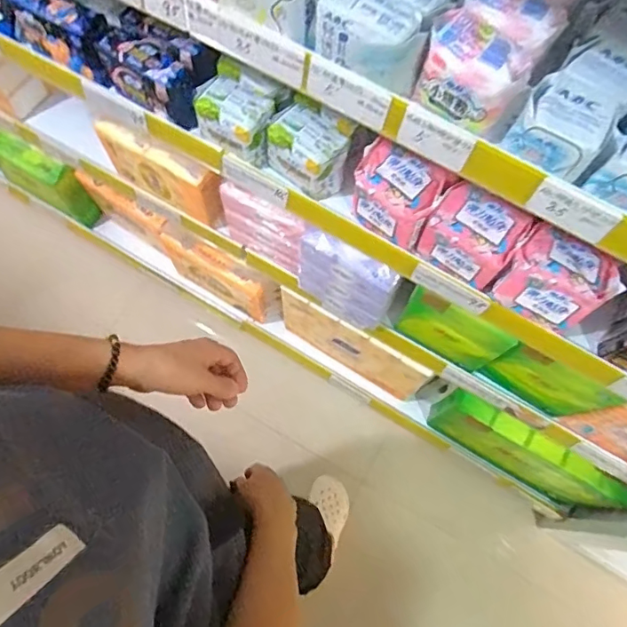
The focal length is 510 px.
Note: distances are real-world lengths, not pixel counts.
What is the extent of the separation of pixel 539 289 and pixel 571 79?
258 millimetres

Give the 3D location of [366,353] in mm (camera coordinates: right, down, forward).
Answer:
(114, 85, 1110)

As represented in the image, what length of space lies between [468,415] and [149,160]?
772 mm

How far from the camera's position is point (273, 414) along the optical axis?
1333mm

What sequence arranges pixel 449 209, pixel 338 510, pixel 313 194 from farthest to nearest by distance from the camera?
pixel 338 510
pixel 313 194
pixel 449 209

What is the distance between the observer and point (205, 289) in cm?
128.4

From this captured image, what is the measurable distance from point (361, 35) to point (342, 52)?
3.0 centimetres

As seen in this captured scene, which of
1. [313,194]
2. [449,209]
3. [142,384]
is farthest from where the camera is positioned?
[313,194]

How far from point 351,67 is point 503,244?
28.9 cm

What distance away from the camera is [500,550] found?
1280mm

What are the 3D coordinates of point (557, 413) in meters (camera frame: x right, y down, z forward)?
(0.423, 0.173, 0.893)

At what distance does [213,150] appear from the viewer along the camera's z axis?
0.756 m

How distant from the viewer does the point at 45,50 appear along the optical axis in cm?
75.8

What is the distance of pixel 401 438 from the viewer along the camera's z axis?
1.284m

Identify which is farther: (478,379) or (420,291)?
(478,379)

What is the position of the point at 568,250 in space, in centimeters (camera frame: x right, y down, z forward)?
(31.1, -7.8, 62.3)

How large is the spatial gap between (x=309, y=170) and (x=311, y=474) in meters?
0.907

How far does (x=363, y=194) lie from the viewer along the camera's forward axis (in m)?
0.677

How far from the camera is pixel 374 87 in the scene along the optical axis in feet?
1.564

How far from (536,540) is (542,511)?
100mm

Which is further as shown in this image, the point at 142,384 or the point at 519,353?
the point at 519,353

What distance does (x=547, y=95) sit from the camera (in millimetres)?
429

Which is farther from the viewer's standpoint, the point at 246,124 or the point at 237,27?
the point at 246,124
